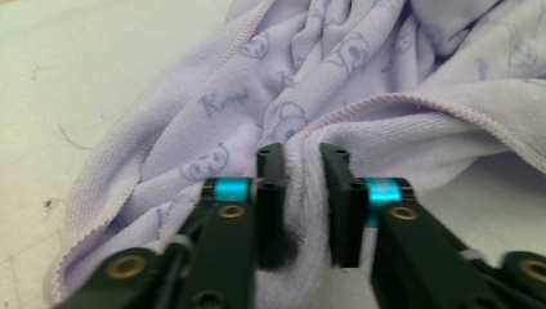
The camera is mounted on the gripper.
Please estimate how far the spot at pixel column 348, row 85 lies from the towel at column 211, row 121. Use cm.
Roughly 7.4cm.

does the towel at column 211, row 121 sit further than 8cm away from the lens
Yes.

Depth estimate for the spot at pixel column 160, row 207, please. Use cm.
Roughly 10.0cm.

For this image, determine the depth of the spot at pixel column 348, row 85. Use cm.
Roughly 14.7cm.

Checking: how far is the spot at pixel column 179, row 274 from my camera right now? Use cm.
Roughly 5.6cm.

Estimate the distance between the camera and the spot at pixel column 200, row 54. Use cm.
Roughly 15.2cm.

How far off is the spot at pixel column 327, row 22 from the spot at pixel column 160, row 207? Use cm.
Roughly 13.6cm.

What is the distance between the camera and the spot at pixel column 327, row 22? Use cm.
Roughly 16.3cm.

